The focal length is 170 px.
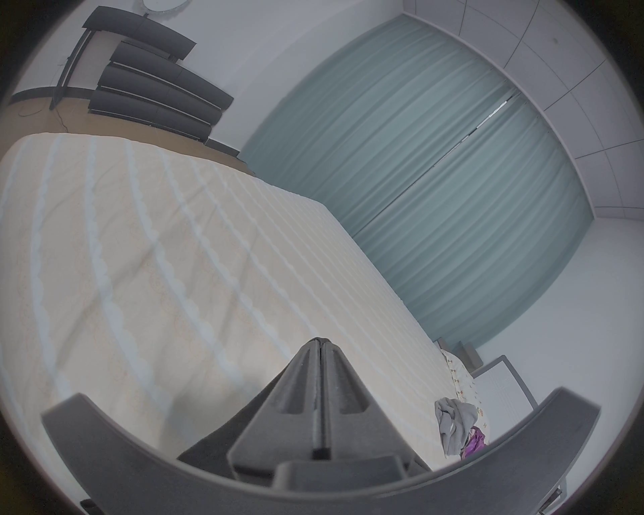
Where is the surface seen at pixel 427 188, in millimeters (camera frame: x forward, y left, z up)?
(1203, -844, 545)

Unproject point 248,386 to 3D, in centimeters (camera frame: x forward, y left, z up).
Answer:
(15.6, 8.1, -14.3)

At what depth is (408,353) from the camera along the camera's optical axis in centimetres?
56.8

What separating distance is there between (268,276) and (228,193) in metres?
0.242

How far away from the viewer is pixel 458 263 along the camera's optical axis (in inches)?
47.90

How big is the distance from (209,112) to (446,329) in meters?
2.995

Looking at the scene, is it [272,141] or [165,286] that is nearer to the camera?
[165,286]

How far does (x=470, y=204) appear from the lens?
42.92 inches

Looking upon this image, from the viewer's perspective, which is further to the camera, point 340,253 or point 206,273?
point 340,253

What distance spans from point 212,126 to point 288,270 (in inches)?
75.31

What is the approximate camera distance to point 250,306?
0.764 ft

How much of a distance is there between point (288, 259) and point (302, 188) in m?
1.389

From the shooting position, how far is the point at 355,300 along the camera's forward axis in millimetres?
521

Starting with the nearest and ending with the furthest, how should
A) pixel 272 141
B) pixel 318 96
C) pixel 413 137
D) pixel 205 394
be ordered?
pixel 205 394
pixel 413 137
pixel 318 96
pixel 272 141

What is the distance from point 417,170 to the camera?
47.69 inches

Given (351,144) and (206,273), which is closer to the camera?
(206,273)

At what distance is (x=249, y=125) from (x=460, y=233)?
234.6cm

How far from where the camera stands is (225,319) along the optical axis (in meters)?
0.191

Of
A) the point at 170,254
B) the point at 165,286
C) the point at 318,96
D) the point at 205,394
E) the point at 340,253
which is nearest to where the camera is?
the point at 205,394

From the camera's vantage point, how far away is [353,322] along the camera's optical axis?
0.426m

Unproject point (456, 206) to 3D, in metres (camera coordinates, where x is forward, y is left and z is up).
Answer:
(1.138, -1.073, 0.404)

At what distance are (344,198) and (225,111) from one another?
4.850 ft

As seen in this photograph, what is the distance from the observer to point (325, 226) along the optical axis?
851mm
